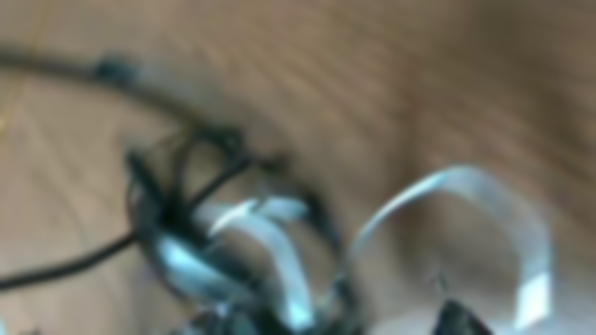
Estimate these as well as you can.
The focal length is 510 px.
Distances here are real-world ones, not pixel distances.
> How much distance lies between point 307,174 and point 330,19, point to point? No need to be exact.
113 millimeters
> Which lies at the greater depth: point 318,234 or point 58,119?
Point 58,119
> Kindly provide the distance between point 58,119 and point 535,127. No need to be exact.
619 millimeters
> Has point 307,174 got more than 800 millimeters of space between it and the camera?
No
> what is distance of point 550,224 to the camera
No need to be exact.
238 millimeters
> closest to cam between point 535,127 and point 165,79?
Point 535,127
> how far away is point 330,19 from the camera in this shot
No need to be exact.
367 millimeters
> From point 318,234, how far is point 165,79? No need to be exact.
263 millimeters
